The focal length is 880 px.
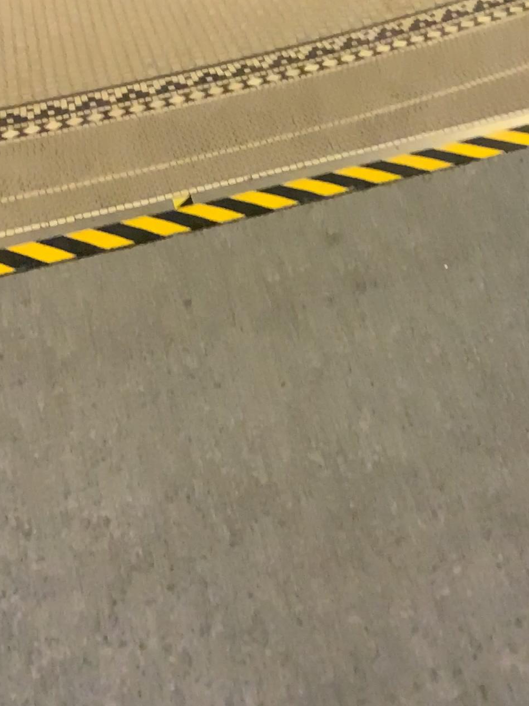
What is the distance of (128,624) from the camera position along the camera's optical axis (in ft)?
4.82

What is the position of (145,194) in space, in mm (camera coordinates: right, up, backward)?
(-318, 423, -2344)

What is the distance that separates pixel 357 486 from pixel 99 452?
50 cm

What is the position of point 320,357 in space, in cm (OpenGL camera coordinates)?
(12, -1, -185)

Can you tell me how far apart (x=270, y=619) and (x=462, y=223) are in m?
1.09

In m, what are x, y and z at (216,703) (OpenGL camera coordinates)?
(-0.07, -0.52, -1.36)

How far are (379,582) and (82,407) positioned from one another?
0.71 metres

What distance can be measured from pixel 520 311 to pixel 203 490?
77 centimetres

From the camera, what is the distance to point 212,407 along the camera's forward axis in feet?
5.85

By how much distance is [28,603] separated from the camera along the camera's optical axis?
152cm

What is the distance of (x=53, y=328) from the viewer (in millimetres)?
1998

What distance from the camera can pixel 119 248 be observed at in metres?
2.17

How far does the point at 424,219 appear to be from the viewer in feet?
6.99

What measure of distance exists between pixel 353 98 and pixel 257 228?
2.21 feet

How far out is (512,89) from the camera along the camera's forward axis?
254 centimetres

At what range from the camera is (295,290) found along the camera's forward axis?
200cm

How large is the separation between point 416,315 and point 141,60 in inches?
60.5

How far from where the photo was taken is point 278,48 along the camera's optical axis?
2.87 metres
